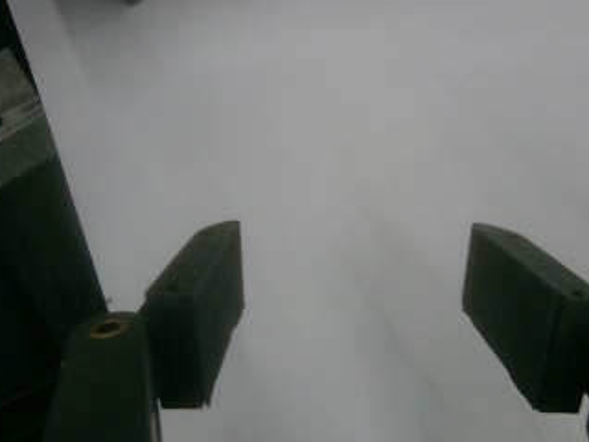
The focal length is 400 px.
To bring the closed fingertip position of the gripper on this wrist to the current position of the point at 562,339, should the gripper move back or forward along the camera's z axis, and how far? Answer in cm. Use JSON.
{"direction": "back", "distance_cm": 4.5}

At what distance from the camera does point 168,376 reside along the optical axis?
72mm

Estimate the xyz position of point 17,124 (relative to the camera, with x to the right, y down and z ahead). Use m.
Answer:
(-0.738, -0.258, 1.102)

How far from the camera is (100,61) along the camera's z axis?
0.271 m

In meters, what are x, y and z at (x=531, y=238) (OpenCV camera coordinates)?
(0.101, 0.007, 0.164)

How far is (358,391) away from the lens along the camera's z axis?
0.157m

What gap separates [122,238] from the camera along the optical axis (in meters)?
0.211

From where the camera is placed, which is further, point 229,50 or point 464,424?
point 229,50

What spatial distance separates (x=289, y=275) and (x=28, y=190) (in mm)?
316

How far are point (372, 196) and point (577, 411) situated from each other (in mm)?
129

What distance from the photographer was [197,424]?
0.545 feet

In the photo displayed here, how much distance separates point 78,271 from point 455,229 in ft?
0.847

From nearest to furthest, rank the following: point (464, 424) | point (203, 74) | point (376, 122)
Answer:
point (464, 424) → point (376, 122) → point (203, 74)

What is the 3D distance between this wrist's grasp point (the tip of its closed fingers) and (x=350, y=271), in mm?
67

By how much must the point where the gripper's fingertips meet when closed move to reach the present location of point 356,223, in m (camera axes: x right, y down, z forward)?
(0.013, -0.007, 0.073)

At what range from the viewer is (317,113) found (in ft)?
0.706

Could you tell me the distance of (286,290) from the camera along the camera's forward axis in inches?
7.09

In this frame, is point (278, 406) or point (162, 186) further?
point (162, 186)

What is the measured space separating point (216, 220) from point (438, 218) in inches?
4.22

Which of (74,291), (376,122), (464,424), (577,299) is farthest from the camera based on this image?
(74,291)

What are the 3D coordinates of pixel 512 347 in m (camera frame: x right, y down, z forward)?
(0.045, 0.026, 0.079)

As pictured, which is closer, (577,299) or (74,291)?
(577,299)

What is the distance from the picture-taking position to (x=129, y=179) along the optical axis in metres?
0.225

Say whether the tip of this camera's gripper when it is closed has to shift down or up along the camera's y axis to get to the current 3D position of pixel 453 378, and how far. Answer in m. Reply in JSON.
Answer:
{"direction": "down", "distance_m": 0.052}

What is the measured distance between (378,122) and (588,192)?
0.100 m

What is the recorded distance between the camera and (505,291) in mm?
83
